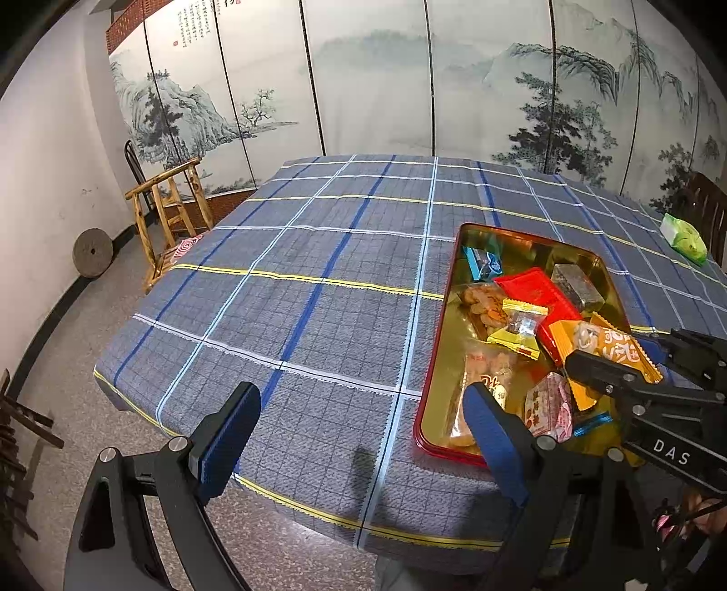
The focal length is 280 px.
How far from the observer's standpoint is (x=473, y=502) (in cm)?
14.3

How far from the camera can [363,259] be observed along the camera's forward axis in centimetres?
32.7

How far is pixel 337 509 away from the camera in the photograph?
0.15 metres

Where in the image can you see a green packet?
(684,232)

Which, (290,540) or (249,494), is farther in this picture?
(290,540)

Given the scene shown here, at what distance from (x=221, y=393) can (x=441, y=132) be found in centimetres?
118.5

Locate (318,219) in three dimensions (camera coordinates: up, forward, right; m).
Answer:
(0.138, 0.414, -0.067)

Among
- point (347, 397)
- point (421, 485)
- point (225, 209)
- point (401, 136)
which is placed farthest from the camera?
point (225, 209)

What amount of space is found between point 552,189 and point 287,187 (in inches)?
22.76

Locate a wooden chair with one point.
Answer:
[171, 218]

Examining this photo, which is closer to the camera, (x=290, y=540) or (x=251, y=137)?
(x=290, y=540)

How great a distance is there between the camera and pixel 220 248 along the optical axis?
0.39 meters

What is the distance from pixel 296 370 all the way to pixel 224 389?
7.0 centimetres

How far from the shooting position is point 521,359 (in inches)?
7.21

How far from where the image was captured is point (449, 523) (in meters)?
0.14

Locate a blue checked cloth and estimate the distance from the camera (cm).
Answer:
[318, 291], 29.7 cm

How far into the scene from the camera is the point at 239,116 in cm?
110.4

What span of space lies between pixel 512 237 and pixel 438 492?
0.842 feet

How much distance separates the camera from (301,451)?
18.2 cm

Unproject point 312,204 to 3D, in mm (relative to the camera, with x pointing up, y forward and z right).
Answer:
(182, 458, -86)
